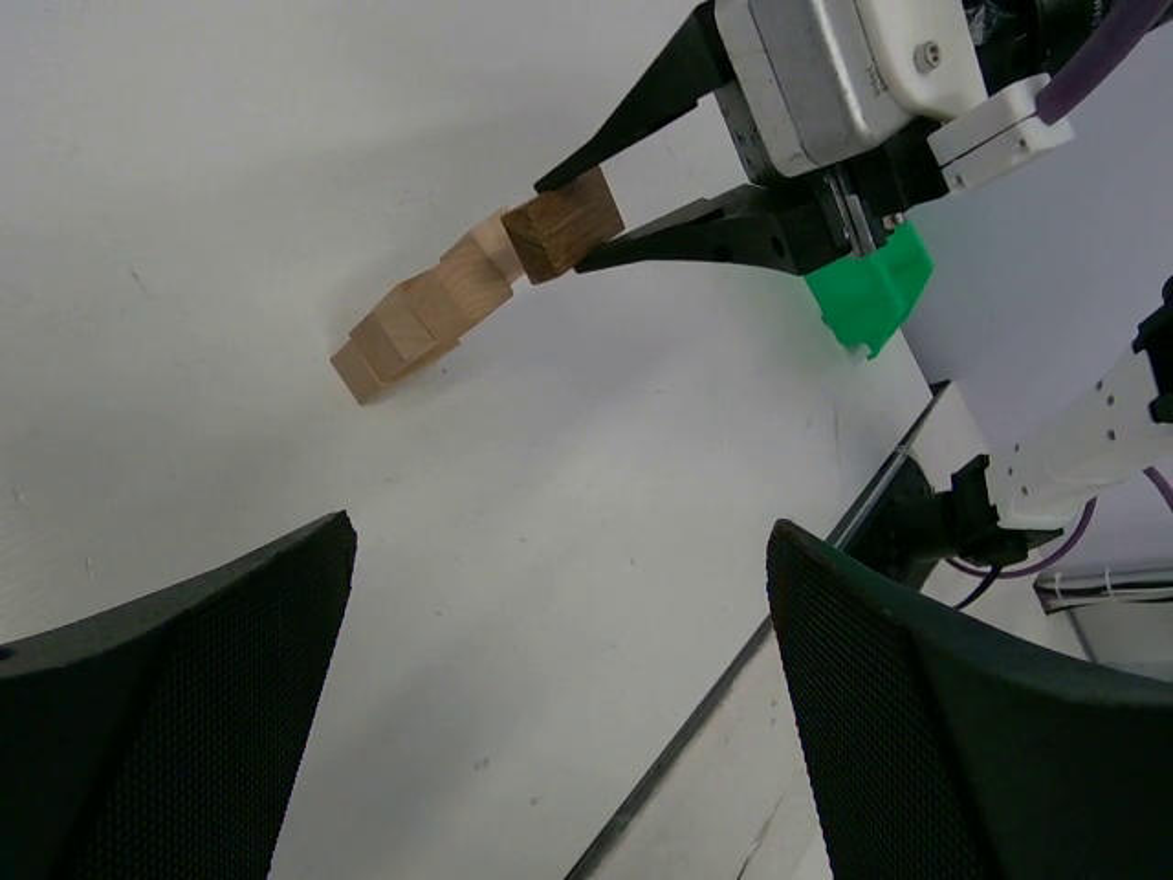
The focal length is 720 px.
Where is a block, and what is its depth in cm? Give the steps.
Location: (569, 220)
Endpoints: (549, 193), (582, 258)
Span in pixels = sqrt((582 - 549)^2 + (258 - 193)^2) = 73 px
Real span ≈ 2.8 cm
Distance = focal length * real span / span in pixels = 720 * 2.8 / 73 = 27.6 cm
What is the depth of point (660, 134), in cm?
64.0
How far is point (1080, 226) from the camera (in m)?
0.746
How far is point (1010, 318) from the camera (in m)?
0.825
